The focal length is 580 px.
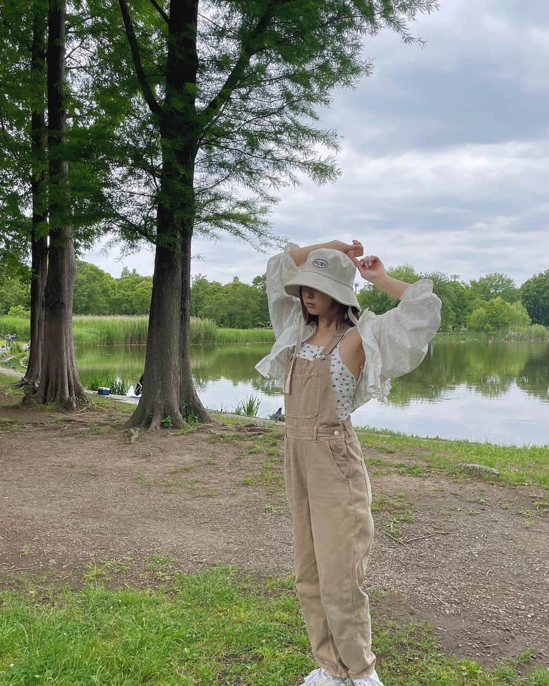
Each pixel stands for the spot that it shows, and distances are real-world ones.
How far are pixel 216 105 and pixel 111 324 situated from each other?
86.9 ft

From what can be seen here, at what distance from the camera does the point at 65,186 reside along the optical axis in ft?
26.7

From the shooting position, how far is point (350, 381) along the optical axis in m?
2.35

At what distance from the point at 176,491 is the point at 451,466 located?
3.27m

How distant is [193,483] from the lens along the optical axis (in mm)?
6076

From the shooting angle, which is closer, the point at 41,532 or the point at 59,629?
the point at 59,629

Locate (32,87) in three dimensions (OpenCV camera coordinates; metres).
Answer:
(-4.49, -4.74, 10.79)

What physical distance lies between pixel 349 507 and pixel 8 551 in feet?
9.68

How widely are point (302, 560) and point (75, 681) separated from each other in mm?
1118

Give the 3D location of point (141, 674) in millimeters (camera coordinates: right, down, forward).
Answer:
(-594, 1485, 2578)

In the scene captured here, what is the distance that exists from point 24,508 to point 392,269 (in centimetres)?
5553

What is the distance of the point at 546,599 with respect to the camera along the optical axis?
11.5ft

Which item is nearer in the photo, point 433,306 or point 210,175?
point 433,306

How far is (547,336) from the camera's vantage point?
70.1 m

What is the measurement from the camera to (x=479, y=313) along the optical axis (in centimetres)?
6872

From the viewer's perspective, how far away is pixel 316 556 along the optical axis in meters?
2.35

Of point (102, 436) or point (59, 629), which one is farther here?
point (102, 436)

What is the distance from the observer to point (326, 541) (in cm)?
227

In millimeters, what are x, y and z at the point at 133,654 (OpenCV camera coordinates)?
(-666, 1470, 2720)

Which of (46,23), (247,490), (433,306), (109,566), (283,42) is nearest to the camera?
(433,306)

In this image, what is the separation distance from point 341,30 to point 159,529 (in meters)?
7.23

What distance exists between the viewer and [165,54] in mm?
8667

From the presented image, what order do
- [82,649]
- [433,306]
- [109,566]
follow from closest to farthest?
1. [433,306]
2. [82,649]
3. [109,566]
